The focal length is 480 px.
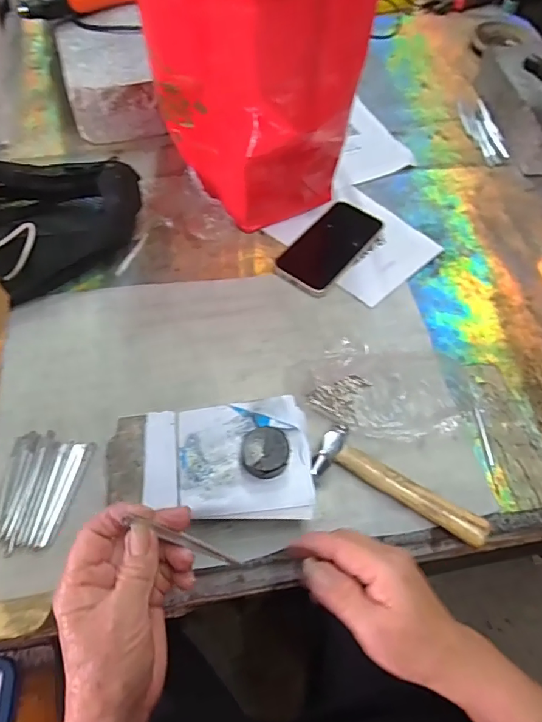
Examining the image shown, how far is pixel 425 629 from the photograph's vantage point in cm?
28.1

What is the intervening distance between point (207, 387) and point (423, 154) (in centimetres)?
46.1

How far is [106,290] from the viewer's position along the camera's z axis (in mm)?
520

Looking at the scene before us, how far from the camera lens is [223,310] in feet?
1.74

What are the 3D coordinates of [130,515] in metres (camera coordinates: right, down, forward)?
(-0.084, 0.093, 0.286)

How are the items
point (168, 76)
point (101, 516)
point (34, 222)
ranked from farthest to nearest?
1. point (34, 222)
2. point (168, 76)
3. point (101, 516)

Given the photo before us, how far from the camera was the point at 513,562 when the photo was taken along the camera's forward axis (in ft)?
2.94

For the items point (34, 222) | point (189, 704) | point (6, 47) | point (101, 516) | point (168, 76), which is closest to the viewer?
point (101, 516)

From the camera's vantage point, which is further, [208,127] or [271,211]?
[271,211]

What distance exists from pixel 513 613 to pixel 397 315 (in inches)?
26.71

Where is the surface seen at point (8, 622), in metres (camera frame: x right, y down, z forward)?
(-0.199, 0.199, 0.363)

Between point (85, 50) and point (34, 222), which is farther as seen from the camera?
point (85, 50)

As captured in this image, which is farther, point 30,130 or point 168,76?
point 30,130

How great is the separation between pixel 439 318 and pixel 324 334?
13.6 centimetres

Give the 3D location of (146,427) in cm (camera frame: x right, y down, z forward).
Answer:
(-10.7, 5.7, 40.8)

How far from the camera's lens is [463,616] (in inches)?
33.73

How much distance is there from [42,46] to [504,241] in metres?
0.74

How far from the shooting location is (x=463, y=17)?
0.88m

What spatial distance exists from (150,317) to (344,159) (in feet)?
1.18

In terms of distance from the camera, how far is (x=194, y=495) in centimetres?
38.1

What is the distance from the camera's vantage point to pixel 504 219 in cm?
61.6

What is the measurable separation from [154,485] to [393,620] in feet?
0.66

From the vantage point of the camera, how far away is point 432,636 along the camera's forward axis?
0.925 feet
